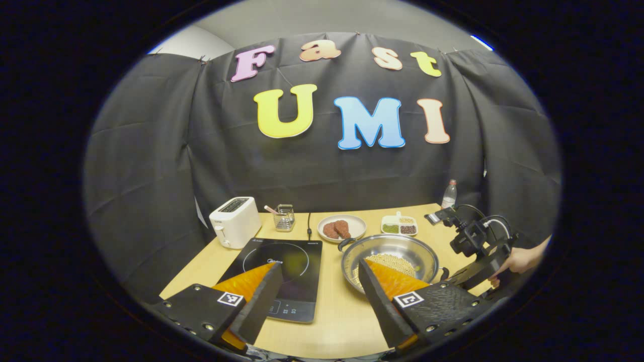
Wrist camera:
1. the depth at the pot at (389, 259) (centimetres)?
Roughly 44.4 cm.
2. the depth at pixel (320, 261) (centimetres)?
Roughly 43.5 cm.
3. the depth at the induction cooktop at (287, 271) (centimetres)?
Roughly 38.8 cm.
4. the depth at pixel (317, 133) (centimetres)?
Roughly 77.3 cm.
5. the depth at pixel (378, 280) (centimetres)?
Roughly 10.2 cm.
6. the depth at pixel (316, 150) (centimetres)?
Roughly 80.0 cm.
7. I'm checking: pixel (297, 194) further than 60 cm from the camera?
Yes
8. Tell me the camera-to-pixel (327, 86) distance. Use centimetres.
I'd estimate 68.2 cm.
